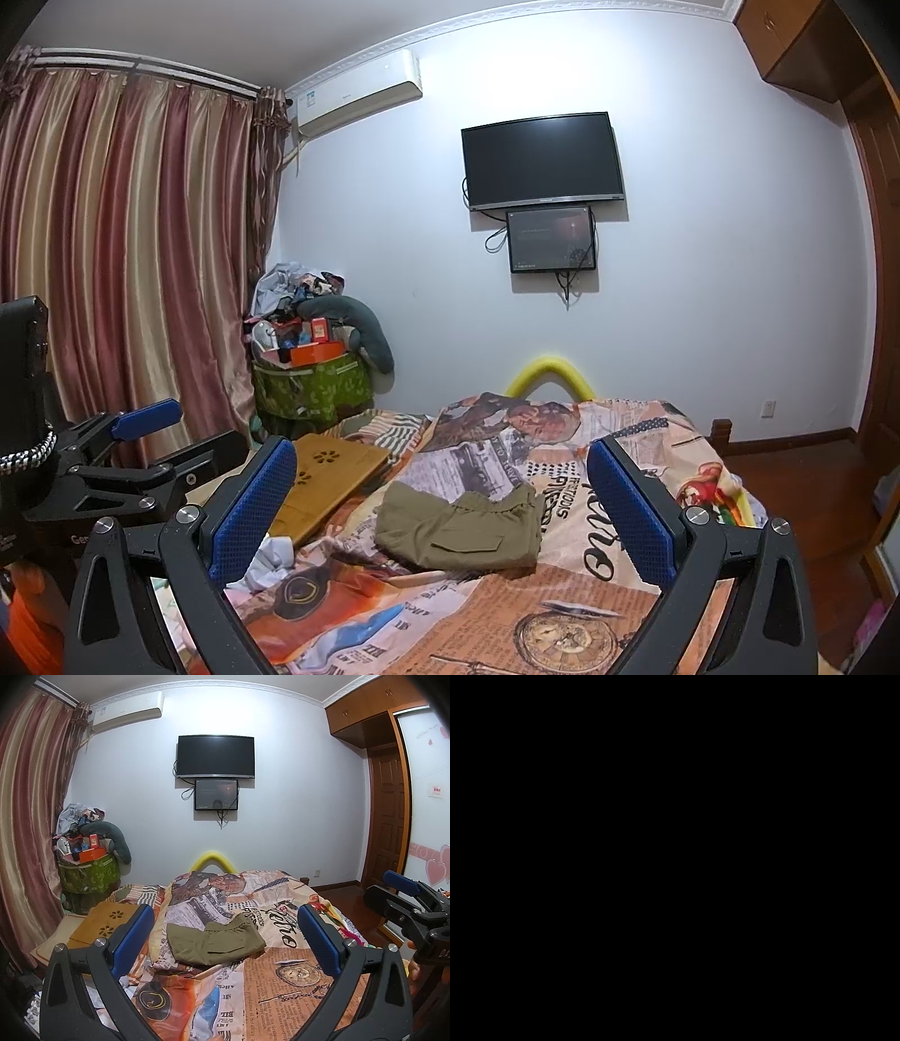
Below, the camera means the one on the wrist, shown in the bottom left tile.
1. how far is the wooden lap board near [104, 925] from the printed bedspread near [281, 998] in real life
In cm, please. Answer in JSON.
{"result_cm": 77.6}
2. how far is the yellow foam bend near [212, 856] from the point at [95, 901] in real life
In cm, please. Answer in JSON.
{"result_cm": 128.8}
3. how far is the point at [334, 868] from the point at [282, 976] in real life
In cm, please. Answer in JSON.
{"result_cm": 206.7}
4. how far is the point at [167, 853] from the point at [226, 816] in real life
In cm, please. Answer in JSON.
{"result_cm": 68.7}
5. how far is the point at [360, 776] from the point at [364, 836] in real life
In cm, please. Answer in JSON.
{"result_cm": 84.6}
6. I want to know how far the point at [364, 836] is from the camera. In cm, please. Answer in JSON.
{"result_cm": 188.2}
